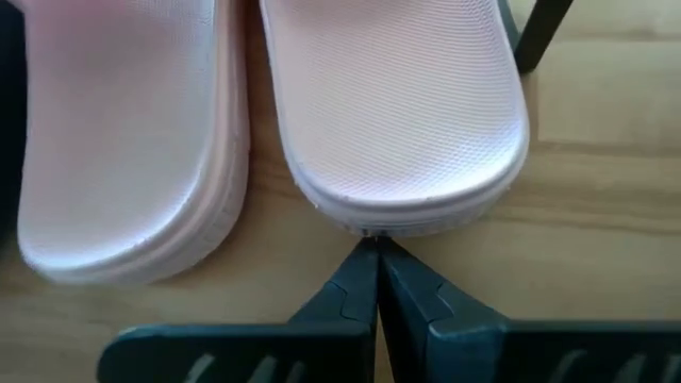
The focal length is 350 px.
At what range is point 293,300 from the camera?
120mm

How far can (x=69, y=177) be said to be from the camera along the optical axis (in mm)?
114

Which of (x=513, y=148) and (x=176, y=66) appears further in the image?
(x=176, y=66)

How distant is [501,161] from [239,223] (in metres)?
0.094

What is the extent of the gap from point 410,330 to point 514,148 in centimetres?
5.4

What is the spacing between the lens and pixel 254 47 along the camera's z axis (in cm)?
15.4

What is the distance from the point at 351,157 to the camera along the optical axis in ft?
0.308

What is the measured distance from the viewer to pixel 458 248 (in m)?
0.116

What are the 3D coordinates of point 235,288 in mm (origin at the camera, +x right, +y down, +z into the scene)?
(-40, 35, 125)

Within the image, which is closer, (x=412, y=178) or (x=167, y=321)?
(x=412, y=178)

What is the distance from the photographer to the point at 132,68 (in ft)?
0.404

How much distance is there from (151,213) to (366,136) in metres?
0.069

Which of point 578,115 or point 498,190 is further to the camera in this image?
point 578,115

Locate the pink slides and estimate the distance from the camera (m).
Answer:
(384, 117), 0.097 m

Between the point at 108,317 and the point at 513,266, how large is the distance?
148 mm

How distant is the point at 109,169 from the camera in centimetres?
11.3

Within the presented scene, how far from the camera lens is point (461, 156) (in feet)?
0.295

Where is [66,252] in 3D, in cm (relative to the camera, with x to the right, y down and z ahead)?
(-8.6, 1.9, 10.5)
